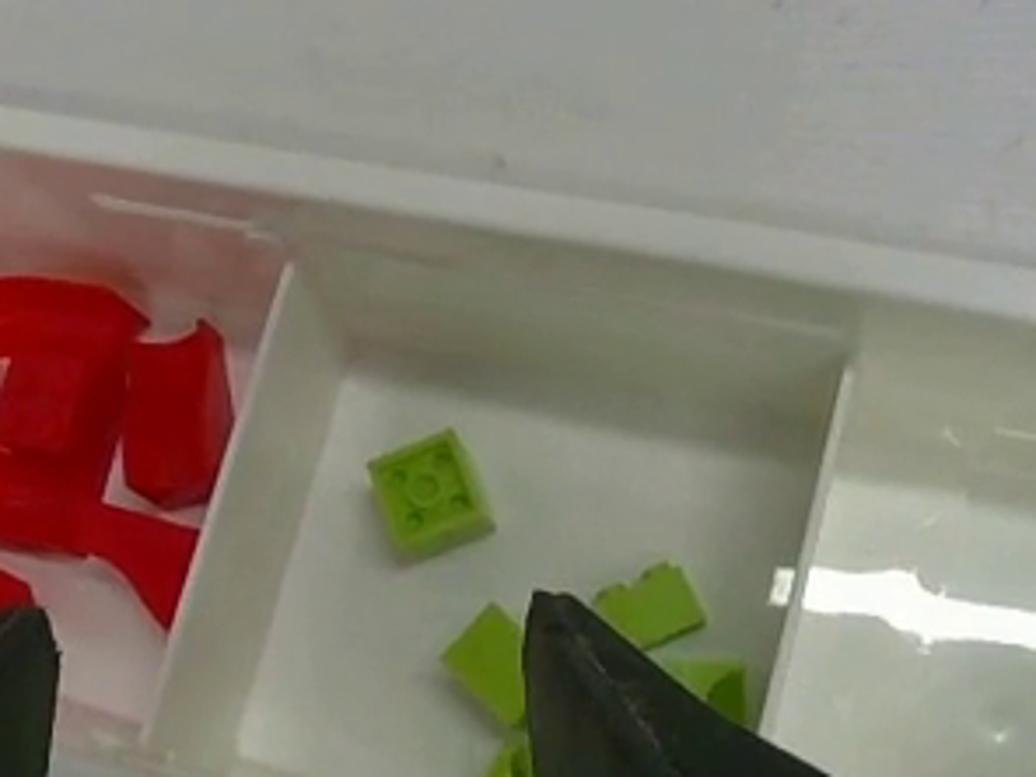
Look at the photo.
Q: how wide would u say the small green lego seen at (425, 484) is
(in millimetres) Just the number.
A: 17
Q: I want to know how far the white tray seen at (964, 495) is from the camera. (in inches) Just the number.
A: 8.7
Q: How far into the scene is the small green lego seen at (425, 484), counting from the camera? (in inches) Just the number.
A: 9.1
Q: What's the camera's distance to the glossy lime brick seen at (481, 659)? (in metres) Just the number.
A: 0.218
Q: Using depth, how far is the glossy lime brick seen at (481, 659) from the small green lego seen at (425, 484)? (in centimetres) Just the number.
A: 3.1
